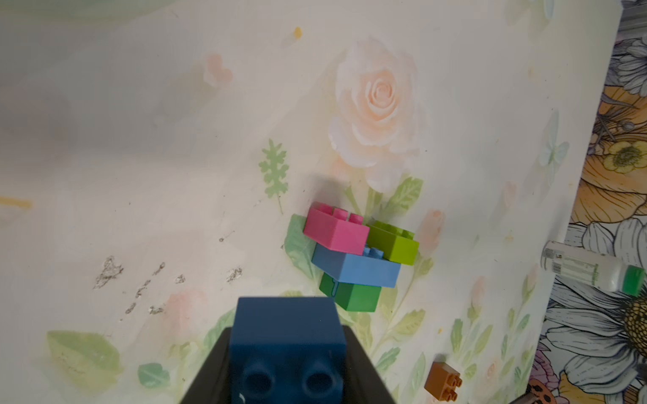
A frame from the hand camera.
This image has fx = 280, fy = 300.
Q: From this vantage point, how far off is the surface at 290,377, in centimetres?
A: 8.3 centimetres
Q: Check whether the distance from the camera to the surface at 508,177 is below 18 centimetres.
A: no
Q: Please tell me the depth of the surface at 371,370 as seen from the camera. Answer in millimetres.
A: 81 millimetres
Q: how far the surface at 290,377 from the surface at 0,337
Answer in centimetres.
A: 14.0 centimetres
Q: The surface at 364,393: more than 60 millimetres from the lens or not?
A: yes
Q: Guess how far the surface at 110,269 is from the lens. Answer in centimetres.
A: 13.7 centimetres
